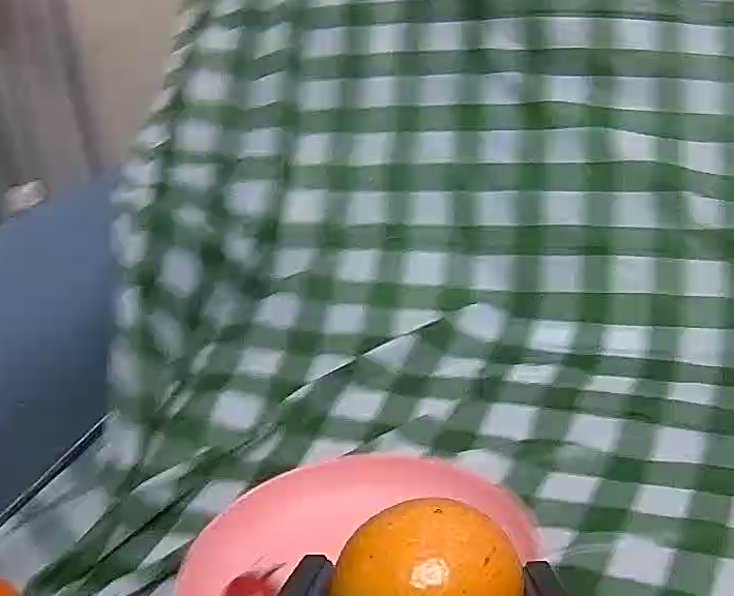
the surface at 423,60 distance to camera: 28.9 inches.
lens-to-surface at 670,435 distance: 19.6 inches.
nearest pick (the surface at 45,231, the surface at 648,593): The surface at 648,593.
the surface at 428,485 observed depth: 18.5 inches.
depth to the surface at 487,582: 4.6 inches.
measured distance the surface at 670,435 to the surface at 45,231: 20.0 inches.
